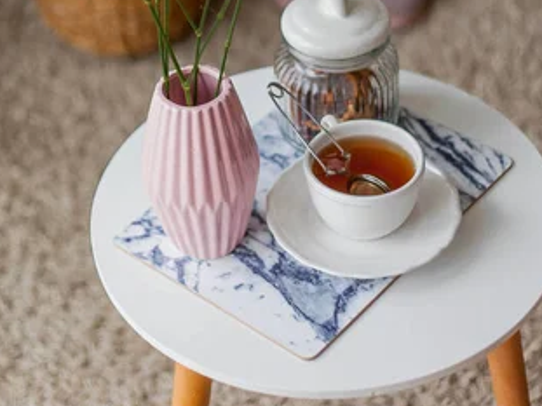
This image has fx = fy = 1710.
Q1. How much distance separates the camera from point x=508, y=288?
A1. About 1.332 m.

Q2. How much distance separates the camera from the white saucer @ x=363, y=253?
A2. About 1.345 m.

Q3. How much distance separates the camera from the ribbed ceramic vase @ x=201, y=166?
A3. About 1.310 m.

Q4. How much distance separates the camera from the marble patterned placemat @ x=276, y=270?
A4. About 1.357 m.

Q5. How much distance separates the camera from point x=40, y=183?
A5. About 1.918 m.

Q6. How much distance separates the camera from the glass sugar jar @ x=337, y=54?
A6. About 1.392 m.

